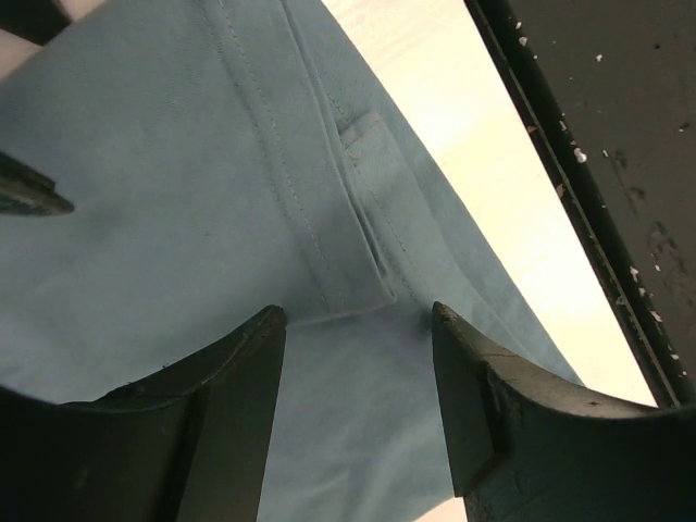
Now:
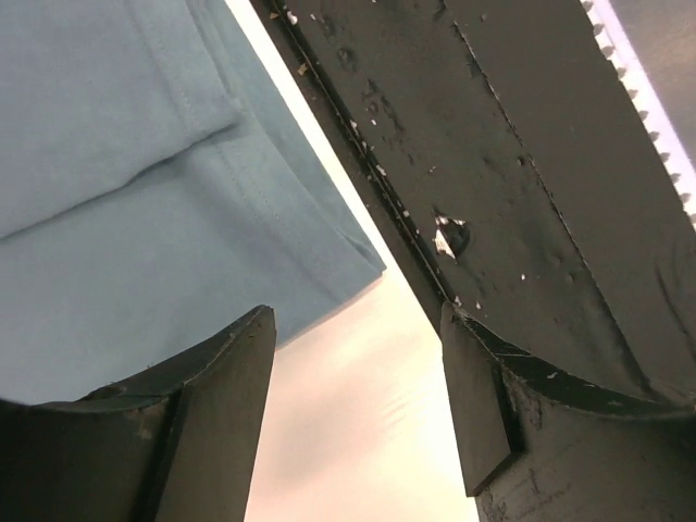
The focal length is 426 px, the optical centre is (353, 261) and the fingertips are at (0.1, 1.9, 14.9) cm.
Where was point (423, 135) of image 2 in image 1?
out of view
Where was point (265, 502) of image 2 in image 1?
out of view
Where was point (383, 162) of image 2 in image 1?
[658, 308]
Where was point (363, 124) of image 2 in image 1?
[646, 271]
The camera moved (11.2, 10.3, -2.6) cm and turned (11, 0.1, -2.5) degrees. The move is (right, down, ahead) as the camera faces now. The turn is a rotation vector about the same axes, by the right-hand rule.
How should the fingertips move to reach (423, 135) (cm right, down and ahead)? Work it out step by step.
Same point in image 1: out of view, so can't triangulate
Depth by eye: about 19.3 cm
Right of the camera = (x - centre x) * depth / focal length = (423 - 353) * 19.3 / 426 = 3.2 cm
Down from the camera = (y - centre y) * depth / focal length = (135 - 261) * 19.3 / 426 = -5.7 cm
Offset = (right, down, depth) - fingertips = (3.2, -5.7, 19.3) - (0.1, 1.9, 14.9) = (3.1, -7.6, 4.4) cm
If I closed now, would that point be between the fingertips? no
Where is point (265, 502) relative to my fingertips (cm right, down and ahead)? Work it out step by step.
Same point in image 1: out of view, so can't triangulate
Depth by eye: about 20.5 cm
Right of the camera = (x - centre x) * depth / focal length = (265 - 353) * 20.5 / 426 = -4.2 cm
Down from the camera = (y - centre y) * depth / focal length = (502 - 261) * 20.5 / 426 = 11.6 cm
Offset = (right, down, depth) - fingertips = (-4.2, 11.6, 20.5) - (0.1, 1.9, 14.9) = (-4.3, 9.7, 5.6) cm
If I closed now, would that point be between the fingertips? no
